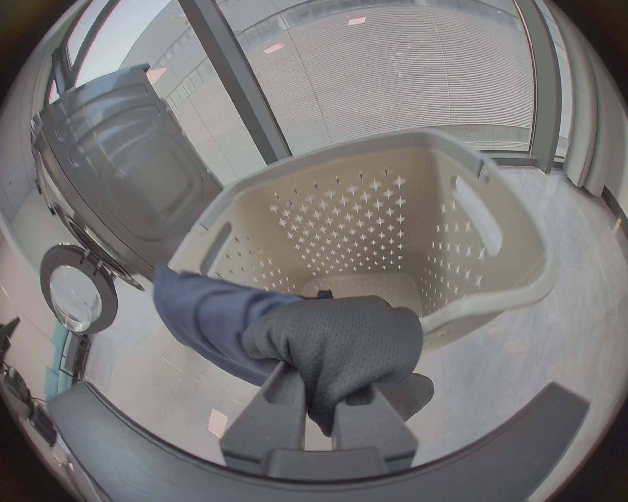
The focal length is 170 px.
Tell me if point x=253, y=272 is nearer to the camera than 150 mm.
No.
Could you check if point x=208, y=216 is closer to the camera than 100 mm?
No.
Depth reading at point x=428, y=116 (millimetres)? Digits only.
571
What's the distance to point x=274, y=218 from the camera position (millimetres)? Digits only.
357
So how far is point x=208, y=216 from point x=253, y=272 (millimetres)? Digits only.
144
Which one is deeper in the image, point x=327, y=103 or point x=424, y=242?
point x=327, y=103
